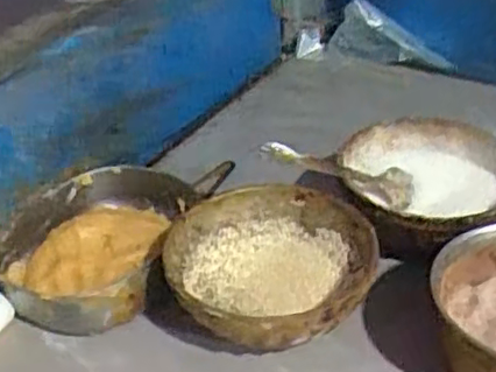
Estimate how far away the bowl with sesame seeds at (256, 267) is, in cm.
55.2
